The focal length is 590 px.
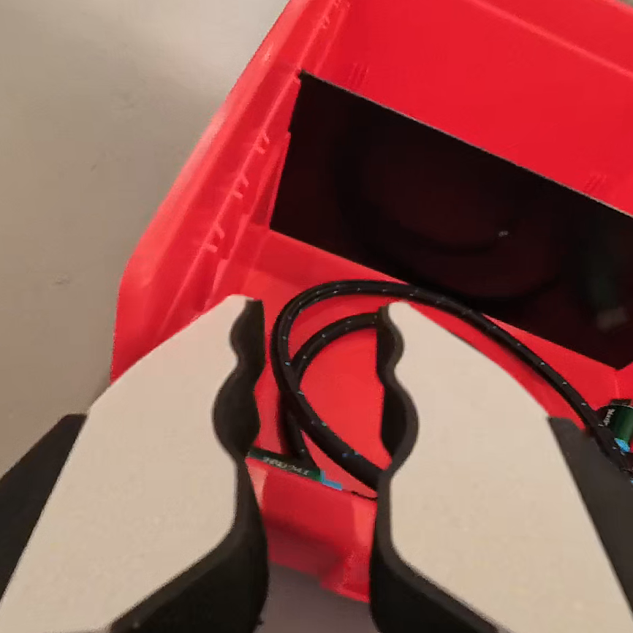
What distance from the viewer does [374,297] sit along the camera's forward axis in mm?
266

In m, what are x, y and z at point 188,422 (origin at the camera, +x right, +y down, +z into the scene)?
(-0.020, 0.017, 0.090)

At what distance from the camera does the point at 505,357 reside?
0.270m

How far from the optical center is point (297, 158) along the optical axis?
0.787 feet

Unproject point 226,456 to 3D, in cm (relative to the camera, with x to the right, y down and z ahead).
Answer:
(-1.3, 2.0, 8.3)

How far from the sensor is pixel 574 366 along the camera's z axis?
0.278m

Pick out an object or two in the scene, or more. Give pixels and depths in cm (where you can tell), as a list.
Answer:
- black divider (495,215): 23.8 cm
- black braided cable (495,324)

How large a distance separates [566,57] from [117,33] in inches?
9.54

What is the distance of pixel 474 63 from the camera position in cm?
33.1

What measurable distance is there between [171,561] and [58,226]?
204 millimetres

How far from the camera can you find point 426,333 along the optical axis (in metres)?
0.112

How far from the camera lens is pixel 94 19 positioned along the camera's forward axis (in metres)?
0.338

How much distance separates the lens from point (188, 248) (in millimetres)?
136
